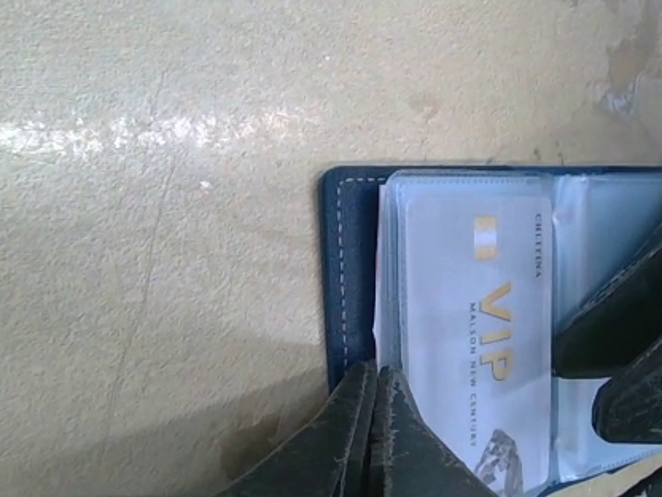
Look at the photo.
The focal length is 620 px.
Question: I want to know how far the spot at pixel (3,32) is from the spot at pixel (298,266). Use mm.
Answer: About 70 mm apart.

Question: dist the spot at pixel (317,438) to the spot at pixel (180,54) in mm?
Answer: The distance is about 81 mm.

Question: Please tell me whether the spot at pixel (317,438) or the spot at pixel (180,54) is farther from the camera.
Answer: That would be the spot at pixel (180,54).

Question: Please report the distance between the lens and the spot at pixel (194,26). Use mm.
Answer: The camera is 131 mm from the spot at pixel (194,26).

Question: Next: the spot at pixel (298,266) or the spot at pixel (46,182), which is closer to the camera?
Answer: The spot at pixel (46,182) is nearer.

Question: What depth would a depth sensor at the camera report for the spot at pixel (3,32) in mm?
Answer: About 116 mm from the camera.

